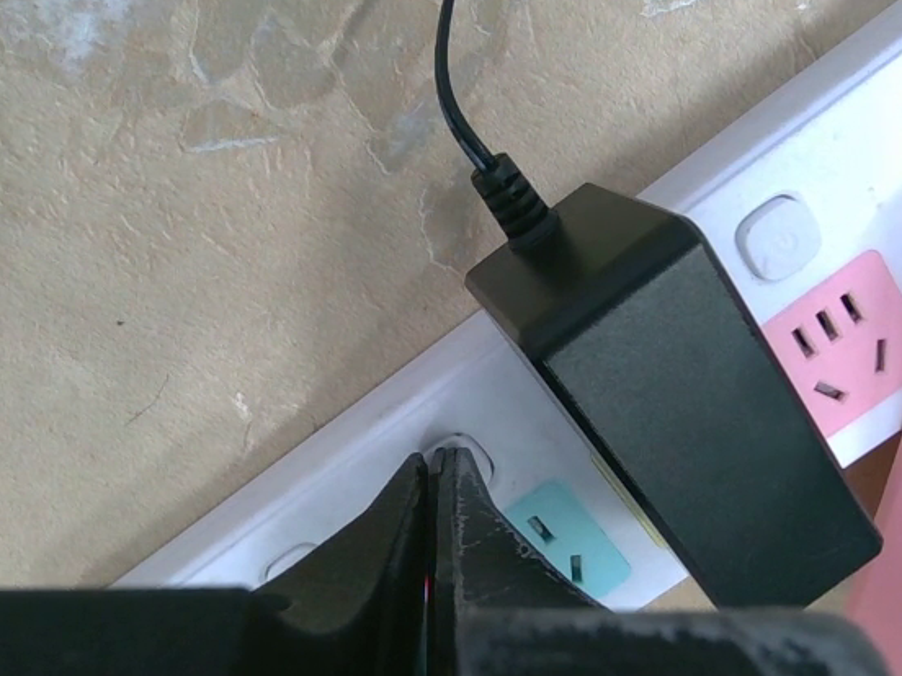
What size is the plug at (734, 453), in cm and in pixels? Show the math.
Real size ≈ 7.5 cm
Endpoints: (557, 225), (834, 583)
Size in pixels = √((834 − 557)² + (583 − 225)²) = 453 px
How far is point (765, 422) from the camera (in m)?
0.105
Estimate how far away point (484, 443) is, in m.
0.151
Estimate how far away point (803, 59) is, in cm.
16.4
